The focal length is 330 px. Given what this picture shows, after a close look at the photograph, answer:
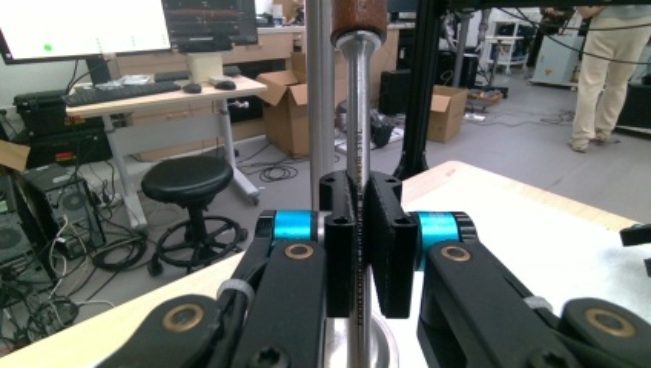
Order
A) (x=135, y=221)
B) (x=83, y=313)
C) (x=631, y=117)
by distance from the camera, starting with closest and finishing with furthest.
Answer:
(x=83, y=313) → (x=135, y=221) → (x=631, y=117)

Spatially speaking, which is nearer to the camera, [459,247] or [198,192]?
[459,247]

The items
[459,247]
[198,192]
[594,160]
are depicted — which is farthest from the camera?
[594,160]

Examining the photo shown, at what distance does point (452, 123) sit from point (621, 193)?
4.065ft

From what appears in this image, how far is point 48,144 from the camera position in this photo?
2183 mm

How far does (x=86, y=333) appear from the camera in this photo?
37.7 cm

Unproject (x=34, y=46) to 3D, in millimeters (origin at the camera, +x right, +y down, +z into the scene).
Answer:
(-1124, -531, 1278)

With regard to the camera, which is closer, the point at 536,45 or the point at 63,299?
the point at 63,299

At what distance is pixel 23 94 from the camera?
2.201 meters

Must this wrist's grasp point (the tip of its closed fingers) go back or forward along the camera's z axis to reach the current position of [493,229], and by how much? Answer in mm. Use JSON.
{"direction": "forward", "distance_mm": 429}

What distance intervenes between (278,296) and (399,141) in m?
2.942

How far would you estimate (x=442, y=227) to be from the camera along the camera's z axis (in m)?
0.082

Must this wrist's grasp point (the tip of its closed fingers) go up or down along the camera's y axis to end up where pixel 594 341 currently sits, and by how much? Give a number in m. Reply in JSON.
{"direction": "down", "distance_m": 0.016}

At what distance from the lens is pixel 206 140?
220.6 cm

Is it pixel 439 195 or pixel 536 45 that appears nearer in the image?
pixel 439 195

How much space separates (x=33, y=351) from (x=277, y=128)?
230.8 cm

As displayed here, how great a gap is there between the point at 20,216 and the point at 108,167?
121.8 cm

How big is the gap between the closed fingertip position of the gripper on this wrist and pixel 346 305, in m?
0.037

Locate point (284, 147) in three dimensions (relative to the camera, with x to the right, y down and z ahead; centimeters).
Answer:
(-31.4, -27.9, 256.4)

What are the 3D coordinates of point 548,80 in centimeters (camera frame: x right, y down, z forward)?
(338.3, -157.5, 501.1)

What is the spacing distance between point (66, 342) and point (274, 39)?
2775mm

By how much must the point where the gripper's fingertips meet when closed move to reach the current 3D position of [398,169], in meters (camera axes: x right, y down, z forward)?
(0.361, -0.083, 1.587)

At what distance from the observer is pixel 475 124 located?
334.1cm

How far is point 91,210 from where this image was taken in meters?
1.429

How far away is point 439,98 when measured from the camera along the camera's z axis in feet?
9.017

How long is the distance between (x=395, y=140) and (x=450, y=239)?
292.9cm

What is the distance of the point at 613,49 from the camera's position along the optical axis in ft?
8.109
